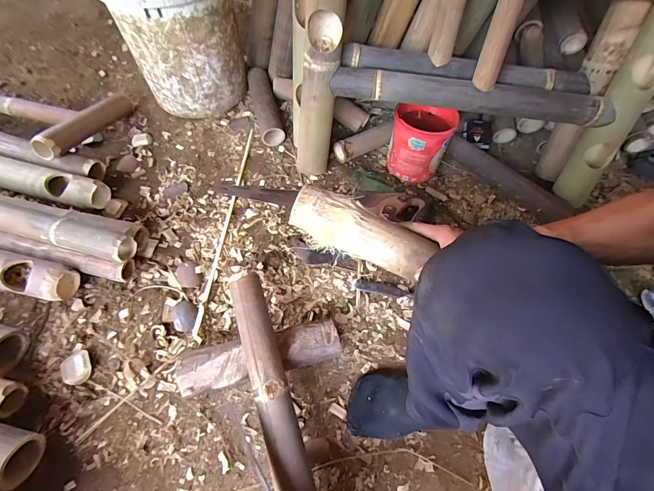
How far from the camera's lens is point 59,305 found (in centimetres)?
65.2

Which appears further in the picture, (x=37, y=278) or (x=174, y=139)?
(x=174, y=139)

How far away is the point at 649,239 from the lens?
0.393 meters

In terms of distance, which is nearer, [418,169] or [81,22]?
[418,169]

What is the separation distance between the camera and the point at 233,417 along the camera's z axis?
577mm

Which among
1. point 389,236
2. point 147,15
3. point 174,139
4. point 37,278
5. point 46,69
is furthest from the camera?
point 46,69

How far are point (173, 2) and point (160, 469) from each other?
2.757ft

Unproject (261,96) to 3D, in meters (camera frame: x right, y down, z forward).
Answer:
(-0.173, -0.392, 0.888)

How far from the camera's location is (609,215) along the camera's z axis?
417mm

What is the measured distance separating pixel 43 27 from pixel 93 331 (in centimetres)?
111.2

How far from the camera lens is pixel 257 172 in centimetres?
84.4

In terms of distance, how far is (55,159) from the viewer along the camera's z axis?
759 millimetres

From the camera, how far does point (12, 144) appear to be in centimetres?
78.2

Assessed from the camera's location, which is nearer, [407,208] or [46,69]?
[407,208]

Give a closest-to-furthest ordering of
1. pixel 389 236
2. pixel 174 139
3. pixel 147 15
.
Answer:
1. pixel 389 236
2. pixel 147 15
3. pixel 174 139

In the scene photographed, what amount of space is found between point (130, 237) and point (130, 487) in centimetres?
40.4

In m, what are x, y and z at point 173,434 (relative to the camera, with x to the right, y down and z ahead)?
(-0.249, 0.306, 0.560)

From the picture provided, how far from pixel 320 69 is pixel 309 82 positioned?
0.115 feet

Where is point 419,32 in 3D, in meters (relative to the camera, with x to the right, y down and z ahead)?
(0.224, -0.517, 0.815)

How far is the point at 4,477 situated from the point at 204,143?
0.726 metres

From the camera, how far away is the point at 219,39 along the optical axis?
782mm

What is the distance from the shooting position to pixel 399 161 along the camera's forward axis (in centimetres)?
82.1

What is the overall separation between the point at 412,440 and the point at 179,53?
90.9 cm
